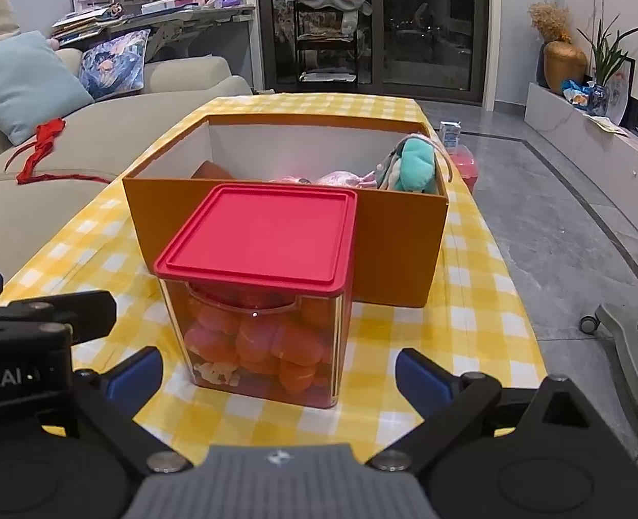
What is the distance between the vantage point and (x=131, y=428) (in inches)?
2.46

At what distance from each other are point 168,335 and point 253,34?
263.0cm

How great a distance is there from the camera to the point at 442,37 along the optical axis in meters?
2.44

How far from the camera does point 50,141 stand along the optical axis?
74.5 centimetres

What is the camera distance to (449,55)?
98.96 inches

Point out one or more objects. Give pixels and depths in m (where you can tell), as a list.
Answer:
- yellow checked tablecloth (486, 325): 0.336 m
- clear canister (259, 320)

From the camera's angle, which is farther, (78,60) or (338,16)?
(338,16)

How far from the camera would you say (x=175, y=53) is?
7.161 feet

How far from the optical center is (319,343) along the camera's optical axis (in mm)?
234

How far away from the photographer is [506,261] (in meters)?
1.08

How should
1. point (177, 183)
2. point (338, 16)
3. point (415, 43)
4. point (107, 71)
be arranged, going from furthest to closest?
point (415, 43) → point (338, 16) → point (107, 71) → point (177, 183)

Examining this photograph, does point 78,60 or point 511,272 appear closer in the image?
point 511,272

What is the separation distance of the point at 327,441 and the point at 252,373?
72mm

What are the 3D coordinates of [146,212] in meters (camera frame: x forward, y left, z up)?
(0.340, 0.164, 0.046)

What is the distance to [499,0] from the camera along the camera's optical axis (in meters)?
2.03

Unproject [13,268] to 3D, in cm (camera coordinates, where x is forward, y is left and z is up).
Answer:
(41.2, 42.7, -1.2)

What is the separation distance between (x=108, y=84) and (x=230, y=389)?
4.573ft

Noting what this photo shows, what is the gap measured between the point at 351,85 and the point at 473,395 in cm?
264.8
